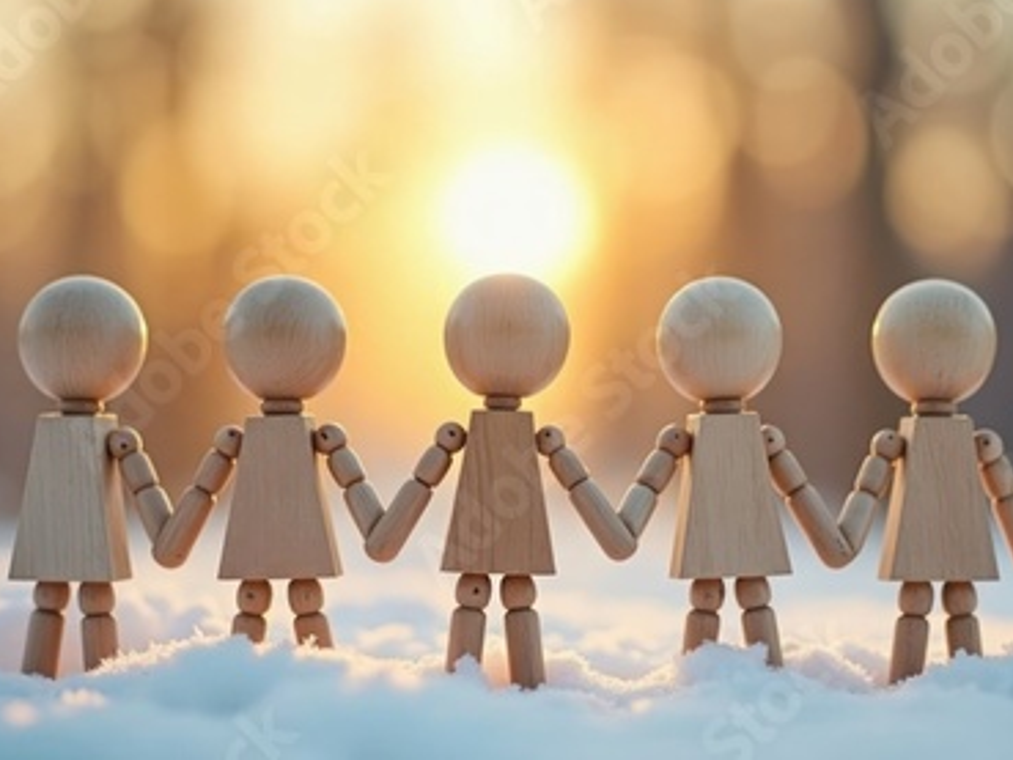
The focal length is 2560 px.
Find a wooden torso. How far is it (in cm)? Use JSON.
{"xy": [278, 506], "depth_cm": 62.0}
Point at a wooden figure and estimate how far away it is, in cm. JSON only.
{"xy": [503, 473], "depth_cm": 61.3}
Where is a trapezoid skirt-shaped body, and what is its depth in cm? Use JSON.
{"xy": [72, 506], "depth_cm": 62.4}
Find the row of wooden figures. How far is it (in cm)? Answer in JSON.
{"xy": [506, 465], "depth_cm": 61.4}
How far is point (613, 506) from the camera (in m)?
0.630
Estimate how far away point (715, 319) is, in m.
0.613
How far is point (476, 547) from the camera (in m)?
0.610
